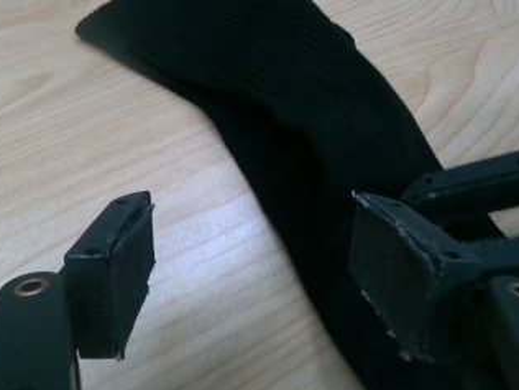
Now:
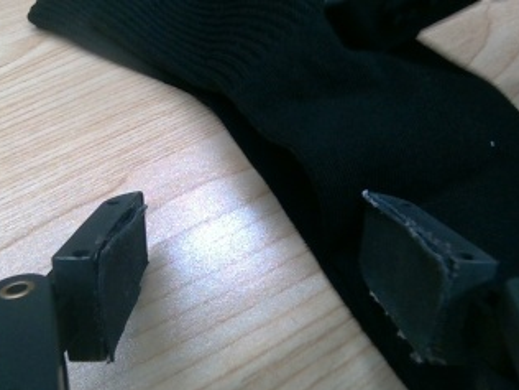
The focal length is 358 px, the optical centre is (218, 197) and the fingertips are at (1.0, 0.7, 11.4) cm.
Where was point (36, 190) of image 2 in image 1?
[43, 218]
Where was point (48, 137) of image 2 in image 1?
[53, 171]
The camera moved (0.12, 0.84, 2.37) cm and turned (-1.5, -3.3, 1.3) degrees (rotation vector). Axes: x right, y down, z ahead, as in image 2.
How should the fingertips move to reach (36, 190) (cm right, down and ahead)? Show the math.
In image 1: (43, 218)
Lens distortion: small
Corrected for the turn = (43, 218) rotated by (1.5, 3.3, -1.3) degrees = (68, 212)
Disparity in x = 68 - 36 = 32 px
Pixels from centre = 68 - 218 = -150 px
Depth = (focal length · move right - pixels from centre · move ahead) / disparity = (358 · 0.12 - (-150) · 2.37) / 32 = (42.96 - (-355.5)) / 32 = 398.46 / 32 = 12.5 cm
Right of the camera = (x - centre x) · depth / focal length = (36 - 218) · 12.5 / 358 = -6.4 cm
Down from the camera = (y - centre y) · depth / focal length = (190 - 197) · 12.5 / 358 = -0.2 cm
Offset = (right, down, depth) - fingertips = (-6.4, -0.2, 12.5) - (1.0, 0.7, 11.4) = (-7.4, -0.9, 1.1) cm
Would the fingertips close on that exact spot? no
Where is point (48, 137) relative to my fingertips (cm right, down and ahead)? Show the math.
In image 1: (53, 171)
Lens distortion: small
Corrected for the turn = (53, 171) rotated by (1.5, 3.3, -1.3) degrees = (76, 166)
Disparity in y = 166 - 137 = 29 px
Pixels from centre = 166 - 197 = -31 px
Depth = (focal length · move down - pixels from centre · move ahead) / disparity = (358 · 0.84 - (-31) · 2.37) / 29 = (300.72 - (-73.47)) / 29 = 374.19 / 29 = 12.9 cm
Right of the camera = (x - centre x) · depth / focal length = (48 - 218) · 12.9 / 358 = -6.1 cm
Down from the camera = (y - centre y) · depth / focal length = (137 - 197) · 12.9 / 358 = -2.2 cm
Offset = (right, down, depth) - fingertips = (-6.1, -2.2, 12.9) - (1.0, 0.7, 11.4) = (-7.1, -2.9, 1.5) cm
Would the fingertips close on that exact spot? no
